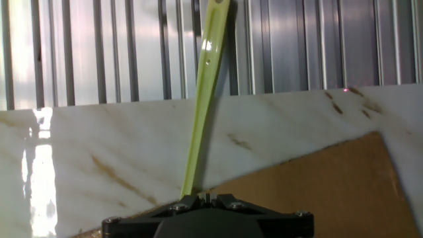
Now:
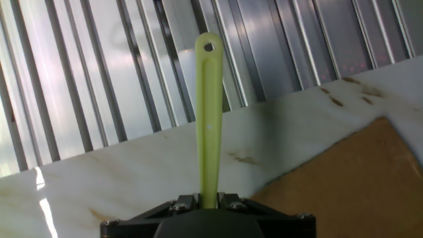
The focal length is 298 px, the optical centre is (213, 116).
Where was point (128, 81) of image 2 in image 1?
[150, 49]
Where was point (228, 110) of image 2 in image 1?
[236, 94]
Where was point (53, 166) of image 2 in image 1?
[67, 111]
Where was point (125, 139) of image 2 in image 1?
[137, 100]
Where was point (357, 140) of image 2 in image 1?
[347, 148]
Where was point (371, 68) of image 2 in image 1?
[377, 84]
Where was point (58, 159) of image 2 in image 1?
[73, 105]
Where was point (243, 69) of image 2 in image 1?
[258, 60]
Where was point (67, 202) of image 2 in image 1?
[73, 146]
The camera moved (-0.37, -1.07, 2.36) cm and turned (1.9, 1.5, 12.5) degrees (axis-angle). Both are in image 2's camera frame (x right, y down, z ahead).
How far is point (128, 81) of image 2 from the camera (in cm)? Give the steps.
Same point in image 1: (150, 49)
Lens distortion: small
With the camera's turn undone = (150, 49) rotated by (-1.9, -1.5, -12.5) degrees = (130, 75)
Shift in y = 75 - 81 = -6 px, too small to triangulate
Depth ~ 33.2 cm
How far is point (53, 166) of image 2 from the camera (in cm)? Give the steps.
Same point in image 1: (67, 111)
Lens distortion: small
With the camera's turn undone = (67, 111) rotated by (-1.9, -1.5, -12.5) degrees = (60, 154)
Shift in y = 154 - 166 = -12 px
Pixels from centre = 154 - 116 = 38 px
Depth = (focal length * move down - pixels from centre * move ahead) / shift = (298 * (-1.07) - 38 * 2.36) / (-12) = (-318.86 - 89.68) / (-12) = -408.54 / (-12) = 34.0 cm
